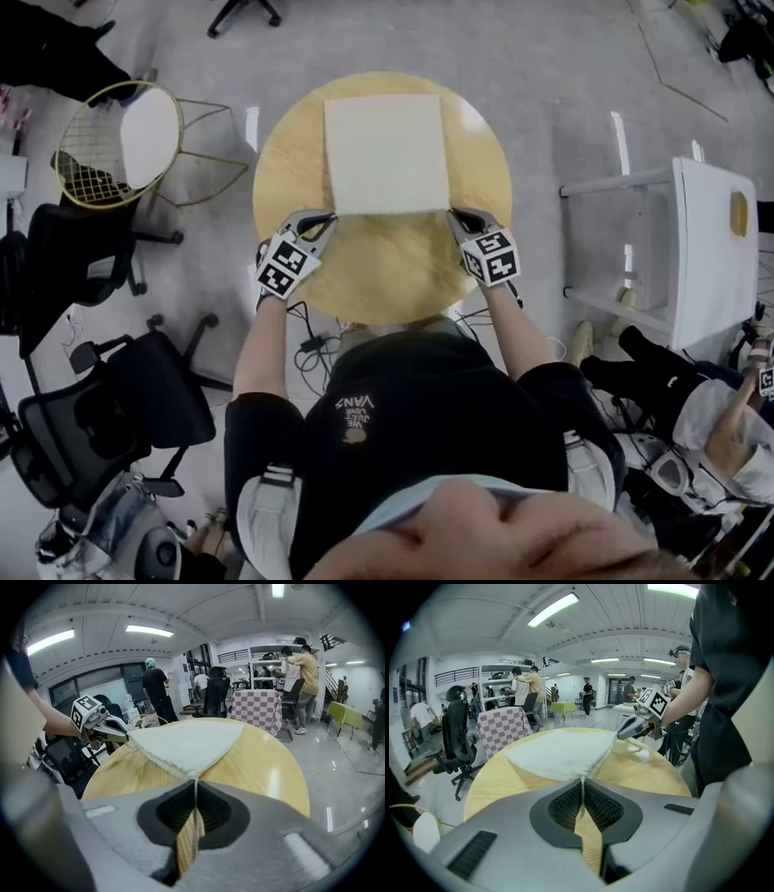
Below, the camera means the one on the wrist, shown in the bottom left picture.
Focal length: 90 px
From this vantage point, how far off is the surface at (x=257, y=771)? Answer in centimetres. Roughly 14.5 centimetres.
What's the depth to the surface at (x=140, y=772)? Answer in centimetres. It's about 20.4 centimetres away.
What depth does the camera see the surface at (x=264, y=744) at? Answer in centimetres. About 20.1 centimetres from the camera.
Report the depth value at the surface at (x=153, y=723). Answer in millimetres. It's roughly 3201 millimetres from the lens.
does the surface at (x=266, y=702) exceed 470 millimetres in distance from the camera Yes.
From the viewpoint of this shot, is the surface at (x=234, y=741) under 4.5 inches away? No.
